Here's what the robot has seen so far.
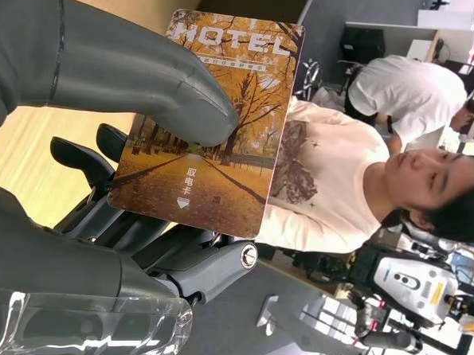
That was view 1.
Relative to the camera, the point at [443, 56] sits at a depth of 9 feet.
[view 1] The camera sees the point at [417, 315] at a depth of 6 feet.
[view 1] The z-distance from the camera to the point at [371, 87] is 7 feet.
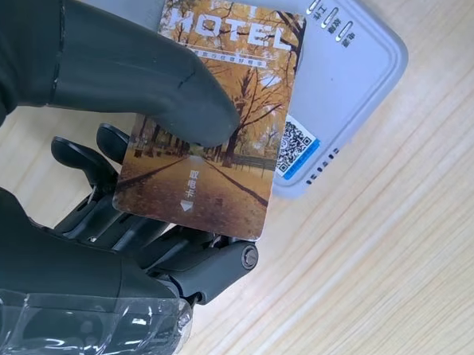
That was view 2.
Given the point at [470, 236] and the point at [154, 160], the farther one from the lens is the point at [470, 236].
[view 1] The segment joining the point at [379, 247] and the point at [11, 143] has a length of 7 feet.
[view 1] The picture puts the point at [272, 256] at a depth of 8 feet.
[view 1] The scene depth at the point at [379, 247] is 7 feet.
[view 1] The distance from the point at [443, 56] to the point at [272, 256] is 7 feet.
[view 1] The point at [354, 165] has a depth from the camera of 3 feet.
